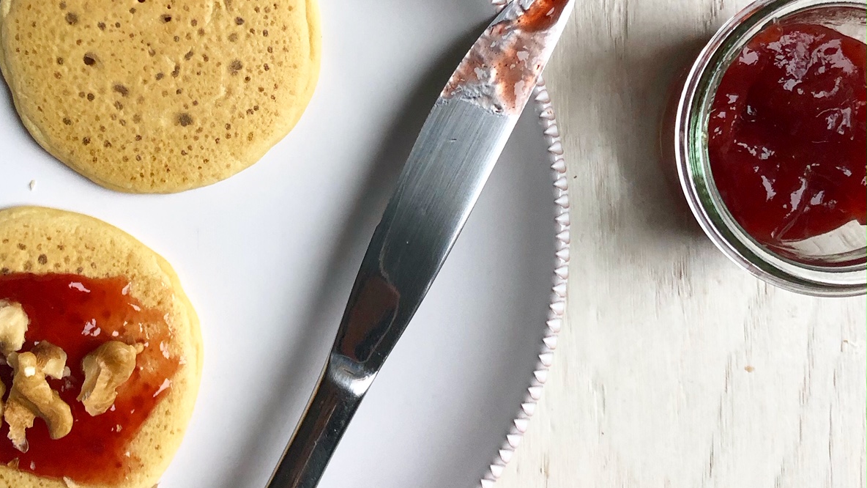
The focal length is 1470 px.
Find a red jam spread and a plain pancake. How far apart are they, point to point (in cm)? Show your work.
Red jam spread: pixel (77, 335), depth ≈ 34.0 cm
Plain pancake: pixel (159, 31), depth ≈ 33.9 cm
Offset across the image ≈ 7.3 cm
Depth offset = 34.0 - 33.9 = 0.1 cm
Distance = sqrt(offset across the image^2 + depth offset^2) = sqrt(7.3^2 + 0.1^2) = 7.3 cm
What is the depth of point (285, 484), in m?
0.339
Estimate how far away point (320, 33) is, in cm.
34.2
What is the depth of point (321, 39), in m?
0.343
